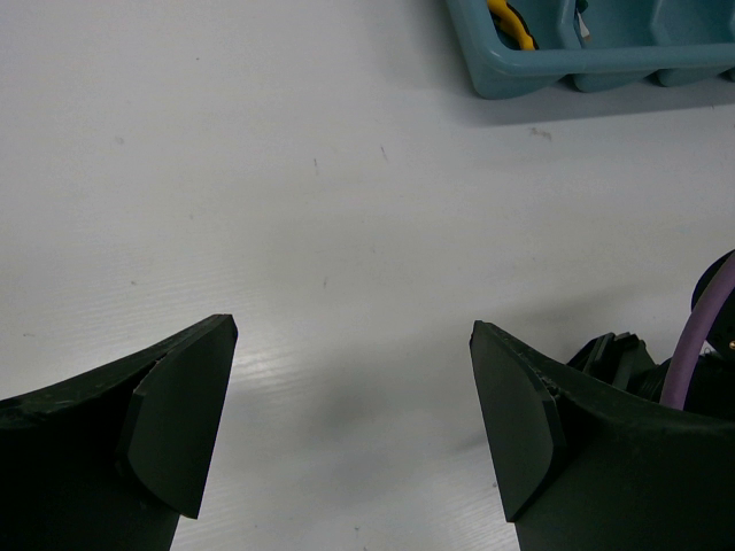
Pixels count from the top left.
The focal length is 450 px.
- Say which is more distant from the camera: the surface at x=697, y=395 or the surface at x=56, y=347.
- The surface at x=56, y=347.
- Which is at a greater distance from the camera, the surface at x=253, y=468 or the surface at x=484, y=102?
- The surface at x=484, y=102.
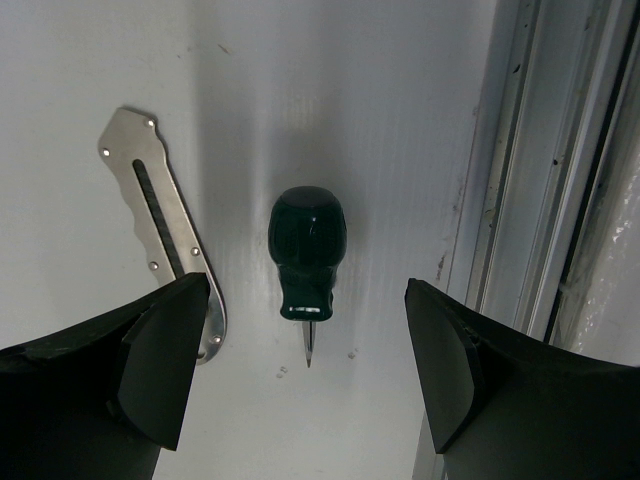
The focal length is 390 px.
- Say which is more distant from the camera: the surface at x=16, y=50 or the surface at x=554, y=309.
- The surface at x=554, y=309.
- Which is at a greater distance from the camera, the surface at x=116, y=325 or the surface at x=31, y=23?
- The surface at x=31, y=23.
